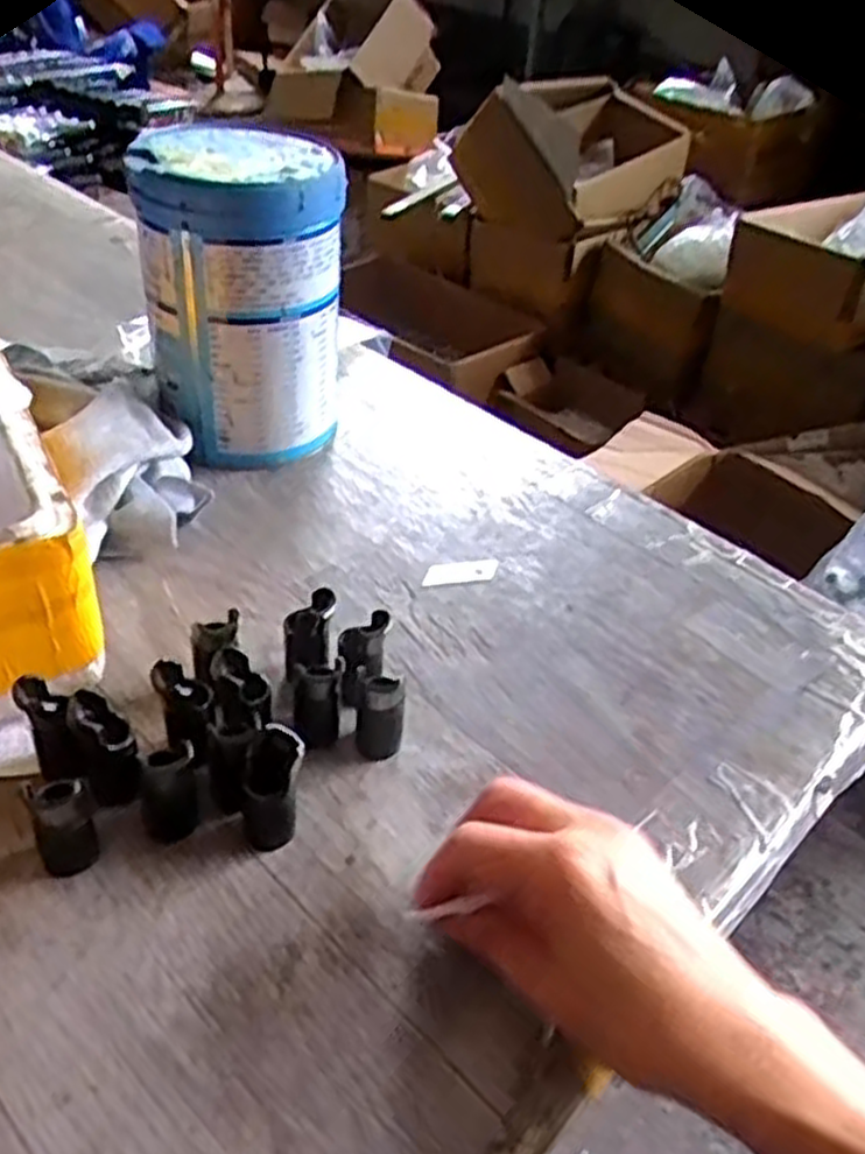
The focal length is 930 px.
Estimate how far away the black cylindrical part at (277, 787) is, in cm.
39.4
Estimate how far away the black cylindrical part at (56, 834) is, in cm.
37.1
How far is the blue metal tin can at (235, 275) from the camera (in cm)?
62.0
